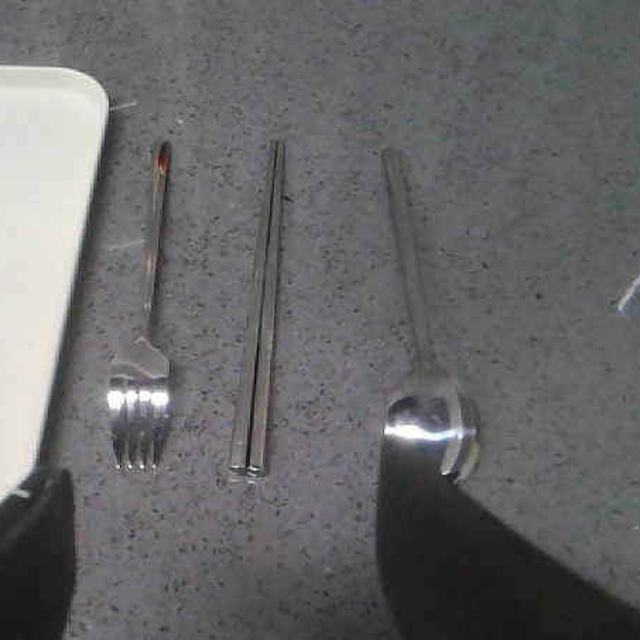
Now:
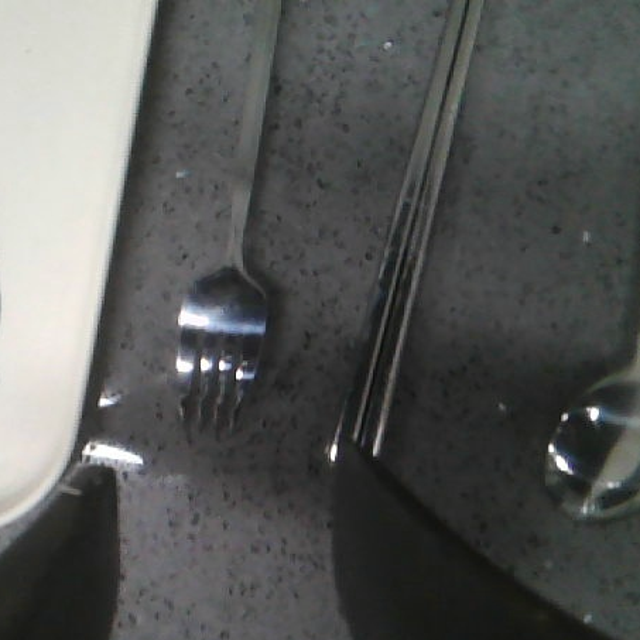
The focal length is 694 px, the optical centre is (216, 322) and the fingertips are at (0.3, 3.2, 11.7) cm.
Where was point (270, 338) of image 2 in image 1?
[177, 397]
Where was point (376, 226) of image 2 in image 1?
[240, 323]
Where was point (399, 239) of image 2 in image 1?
[254, 324]
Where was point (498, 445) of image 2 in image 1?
[354, 445]
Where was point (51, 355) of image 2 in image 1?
[15, 427]
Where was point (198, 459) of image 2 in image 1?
[131, 488]
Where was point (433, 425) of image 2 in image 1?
[304, 438]
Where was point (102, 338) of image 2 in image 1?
[55, 414]
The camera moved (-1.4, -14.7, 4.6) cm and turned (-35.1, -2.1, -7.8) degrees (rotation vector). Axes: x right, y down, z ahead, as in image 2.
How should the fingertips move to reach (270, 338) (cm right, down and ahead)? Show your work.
Same point in image 1: (177, 397)
Lens distortion: small
Without the rotation = (177, 397) rotated by (35.1, 2.1, 7.8) degrees = (221, -65)
Parallax in y = -65 - 338 = -403 px
Pixels from centre = -65 - 322 = -387 px
Depth = (focal length * move down - pixels from centre * move ahead) / parallax = (694 * (-14.7) - (-387) * 4.6) / (-403) = (-10201.8 - (-1780.2)) / (-403) = -8421.6 / (-403) = 20.9 cm
Right of the camera = (x - centre x) * depth / focal length = (270 - 216) * 20.9 / 694 = 1.6 cm
Down from the camera = (y - centre y) * depth / focal length = (338 - 322) * 20.9 / 694 = 0.5 cm
From the fingertips = (right, down, depth) - fingertips = (1.6, 0.5, 20.9) - (0.3, 3.2, 11.7) = (1.3, -2.7, 9.2) cm
Would the fingertips close on that exact spot? no
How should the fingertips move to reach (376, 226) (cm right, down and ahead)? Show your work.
Same point in image 1: (240, 323)
Lens distortion: small
Without the rotation = (240, 323) rotated by (35.1, 2.1, 7.8) degrees = (308, -157)
Parallax in y = -157 - 226 = -383 px
Pixels from centre = -157 - 322 = -479 px
Depth = (focal length * move down - pixels from centre * move ahead) / parallax = (694 * (-14.7) - (-479) * 4.6) / (-383) = (-10201.8 - (-2203.4)) / (-383) = -7998.4 / (-383) = 20.9 cm
Right of the camera = (x - centre x) * depth / focal length = (376 - 216) * 20.9 / 694 = 4.8 cm
Down from the camera = (y - centre y) * depth / focal length = (226 - 322) * 20.9 / 694 = -2.9 cm
From the fingertips = (right, down, depth) - fingertips = (4.8, -2.9, 20.9) - (0.3, 3.2, 11.7) = (4.5, -6.1, 9.2) cm
Would the fingertips close on that exact spot? no
